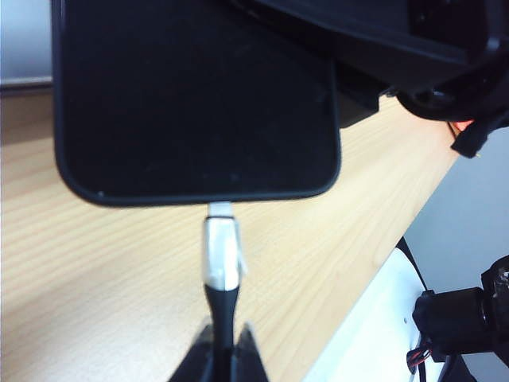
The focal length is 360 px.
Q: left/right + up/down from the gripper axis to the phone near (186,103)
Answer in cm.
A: Left 0.8 centimeters, up 5.6 centimeters.
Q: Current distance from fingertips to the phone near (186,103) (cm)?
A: 6.0 centimeters.
